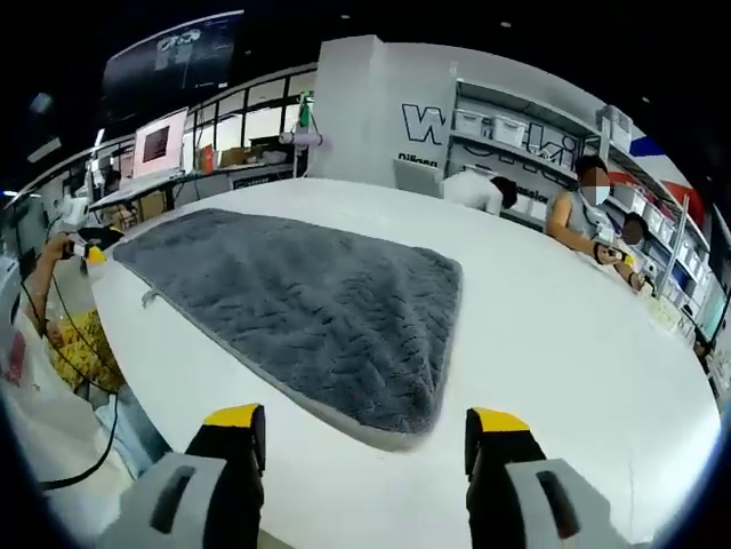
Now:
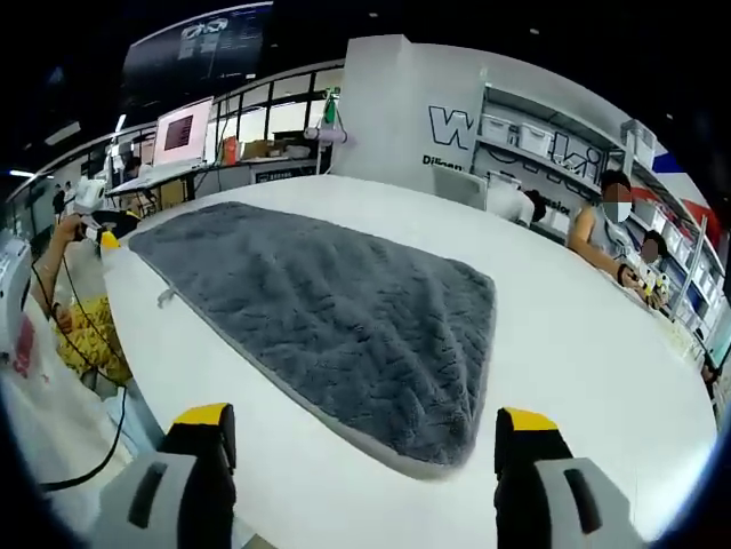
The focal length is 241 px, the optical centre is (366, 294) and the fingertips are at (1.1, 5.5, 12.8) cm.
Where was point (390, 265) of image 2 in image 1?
[357, 256]
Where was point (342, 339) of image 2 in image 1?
[308, 322]
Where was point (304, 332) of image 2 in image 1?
[273, 317]
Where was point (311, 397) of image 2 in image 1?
[278, 375]
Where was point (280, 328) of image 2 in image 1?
[251, 316]
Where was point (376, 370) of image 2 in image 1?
[339, 347]
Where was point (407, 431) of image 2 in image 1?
[367, 402]
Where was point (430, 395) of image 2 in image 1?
[389, 367]
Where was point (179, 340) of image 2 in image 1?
[162, 334]
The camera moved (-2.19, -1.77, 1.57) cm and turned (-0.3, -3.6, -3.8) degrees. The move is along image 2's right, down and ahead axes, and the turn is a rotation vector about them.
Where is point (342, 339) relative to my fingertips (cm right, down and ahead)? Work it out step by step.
Same point in image 1: (308, 322)
Lens distortion: small
Without the rotation = (308, 322) rotated by (0.3, 3.6, 3.8) degrees = (322, 317)
Parallax in y = 317 - 339 = -22 px
Pixels from centre = 317 - 294 = 23 px
Depth = (focal length · move down - pixels from centre · move ahead) / parallax = (241 · (-1.77) - 23 · 1.57) / (-22) = (-426.57 - 36.11) / (-22) = -462.68 / (-22) = 21.0 cm
Right of the camera = (x - centre x) · depth / focal length = (342 - 366) · 21.0 / 241 = -2.1 cm
Down from the camera = (y - centre y) · depth / focal length = (339 - 294) · 21.0 / 241 = 3.9 cm
From the fingertips = (right, down, depth) - fingertips = (-2.1, 3.9, 21.0) - (1.1, 5.5, 12.8) = (-3.2, -1.6, 8.2) cm
Would closing now pinch that exact spot? no
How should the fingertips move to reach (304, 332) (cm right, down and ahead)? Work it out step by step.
Same point in image 1: (273, 317)
Lens distortion: small
Without the rotation = (273, 317) rotated by (0.3, 3.6, 3.8) degrees = (289, 310)
Parallax in y = 310 - 332 = -22 px
Pixels from centre = 310 - 294 = 16 px
Depth = (focal length · move down - pixels from centre · move ahead) / parallax = (241 · (-1.77) - 16 · 1.57) / (-22) = (-426.57 - 25.12) / (-22) = -451.69 / (-22) = 20.5 cm
Right of the camera ≈ -5.5 cm
Down from the camera ≈ 3.3 cm
From the fingertips = (right, down, depth) - fingertips = (-5.5, 3.3, 20.5) - (1.1, 5.5, 12.8) = (-6.6, -2.2, 7.7) cm
Would closing now pinch that exact spot? no
